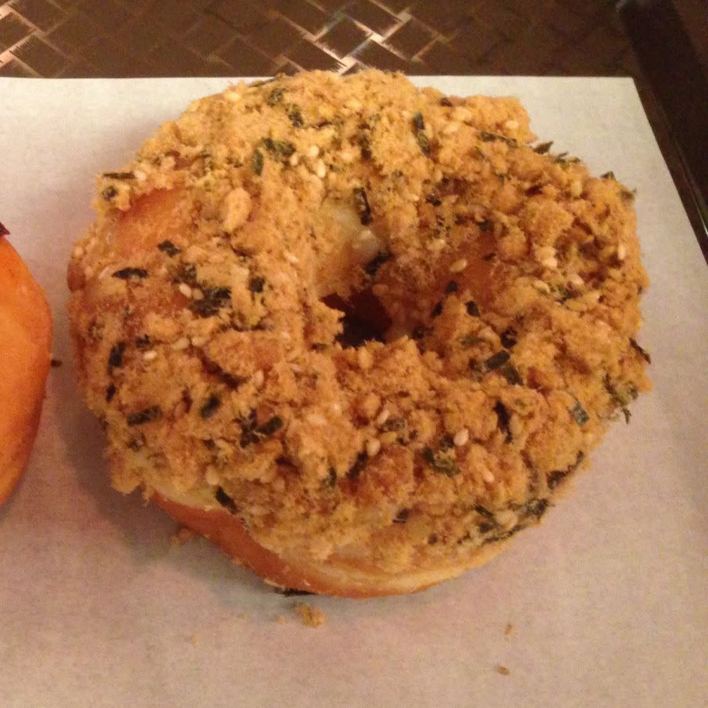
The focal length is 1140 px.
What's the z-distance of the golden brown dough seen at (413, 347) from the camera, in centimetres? 18.2
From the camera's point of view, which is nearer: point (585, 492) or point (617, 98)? point (585, 492)
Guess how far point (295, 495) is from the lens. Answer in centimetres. 17.3
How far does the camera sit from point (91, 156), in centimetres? 23.7
